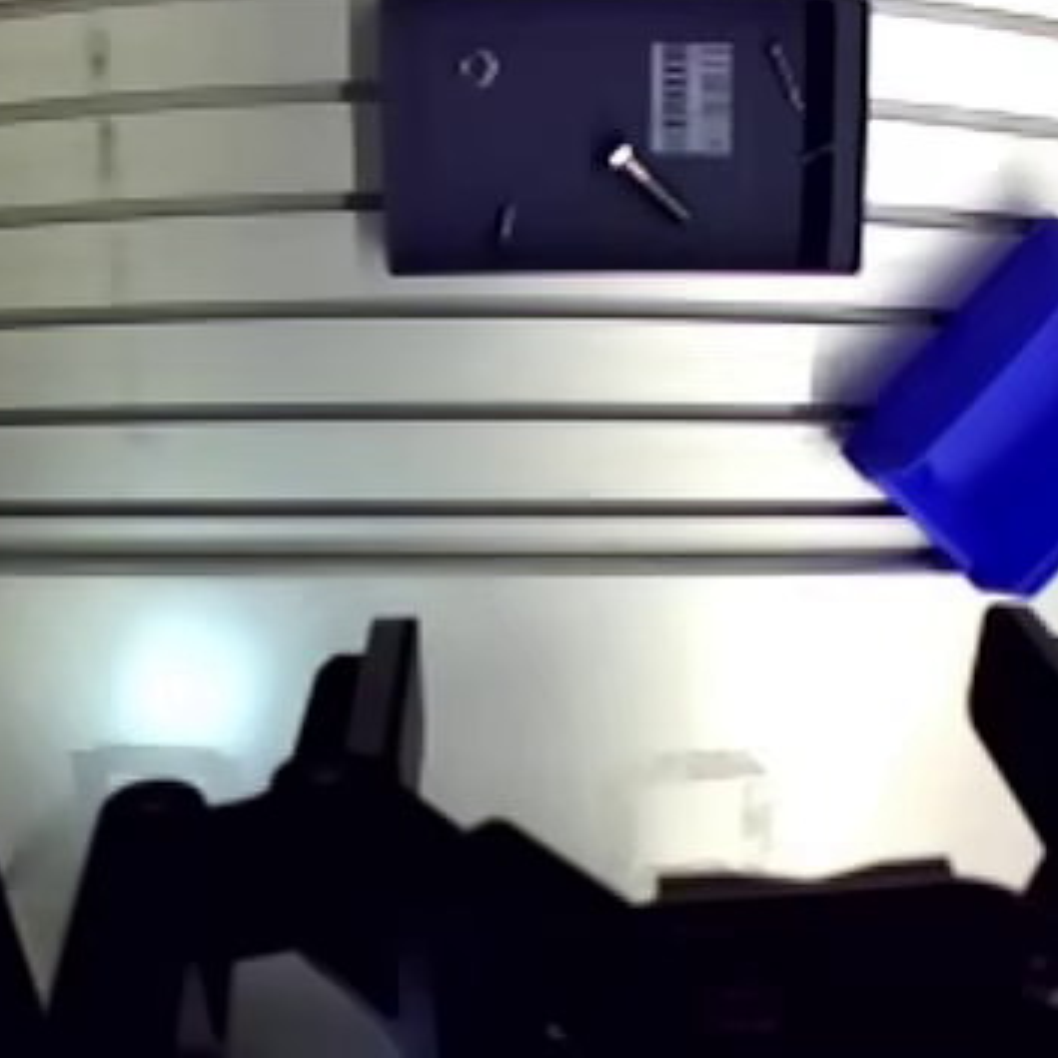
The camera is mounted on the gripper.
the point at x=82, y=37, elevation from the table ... 0 centimetres.
